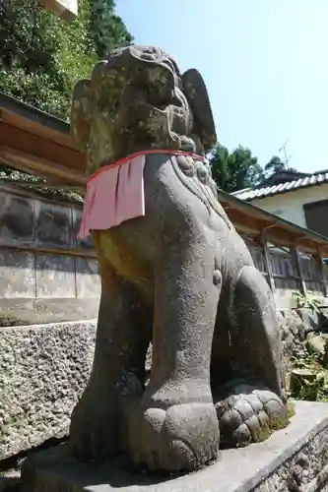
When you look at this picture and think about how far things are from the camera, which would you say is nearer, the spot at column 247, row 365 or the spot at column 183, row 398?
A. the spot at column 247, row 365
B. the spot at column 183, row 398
B. the spot at column 183, row 398

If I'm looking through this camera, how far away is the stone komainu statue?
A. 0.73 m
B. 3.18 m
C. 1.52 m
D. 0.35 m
C. 1.52 m

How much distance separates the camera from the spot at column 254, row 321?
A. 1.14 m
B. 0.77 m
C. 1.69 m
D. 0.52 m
C. 1.69 m

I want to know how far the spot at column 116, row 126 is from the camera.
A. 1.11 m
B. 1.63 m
B. 1.63 m

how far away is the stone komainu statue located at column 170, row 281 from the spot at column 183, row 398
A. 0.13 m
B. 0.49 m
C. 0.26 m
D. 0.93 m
C. 0.26 m

